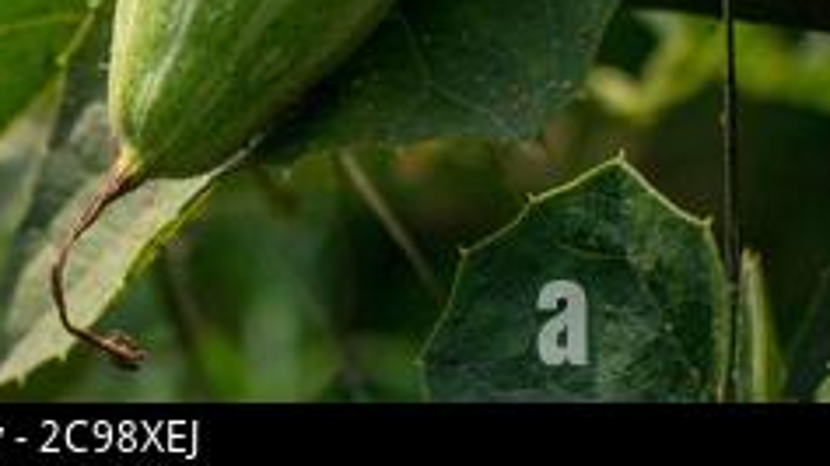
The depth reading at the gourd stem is 36.4 centimetres.
